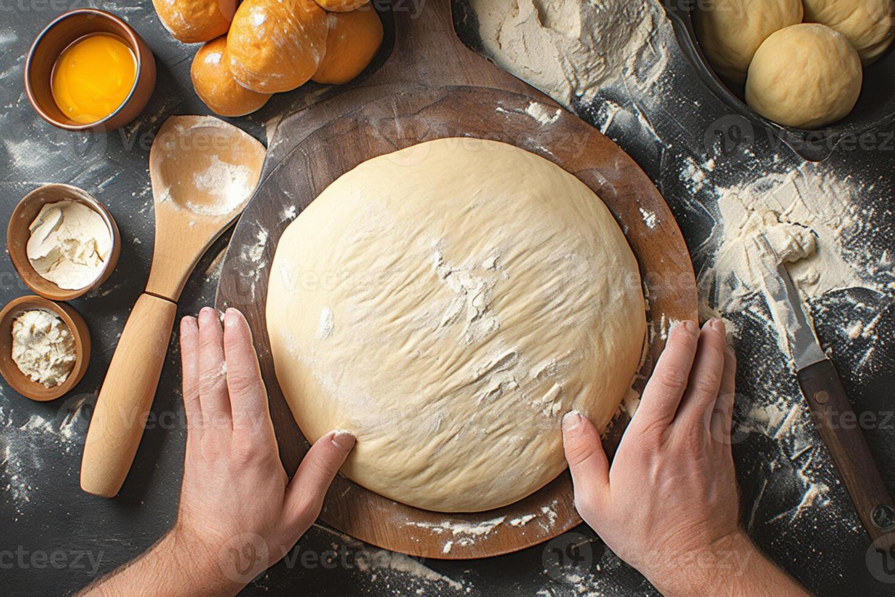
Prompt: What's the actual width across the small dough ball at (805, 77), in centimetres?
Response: 8.5 centimetres

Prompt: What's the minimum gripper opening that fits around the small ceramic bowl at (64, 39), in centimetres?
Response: 9.8 centimetres

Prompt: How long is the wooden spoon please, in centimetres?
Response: 31.5 centimetres

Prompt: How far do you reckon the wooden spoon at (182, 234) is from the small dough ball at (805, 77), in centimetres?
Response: 48.9 centimetres

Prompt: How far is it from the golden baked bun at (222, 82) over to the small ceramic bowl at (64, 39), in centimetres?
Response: 15.1 centimetres

